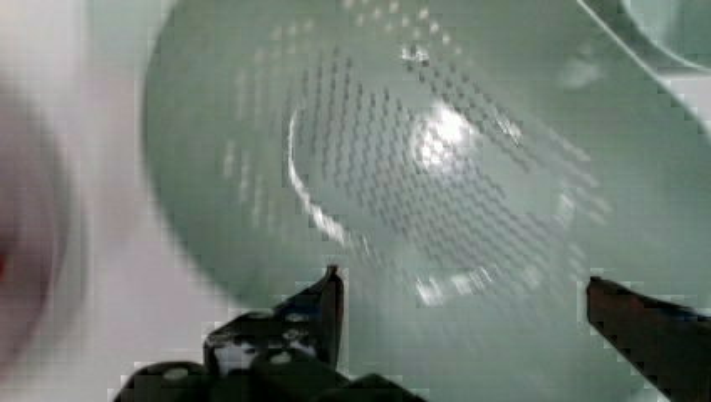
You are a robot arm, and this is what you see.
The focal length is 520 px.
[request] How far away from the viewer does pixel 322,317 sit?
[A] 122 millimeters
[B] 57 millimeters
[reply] [A]
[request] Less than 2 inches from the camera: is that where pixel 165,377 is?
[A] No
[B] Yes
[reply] [A]
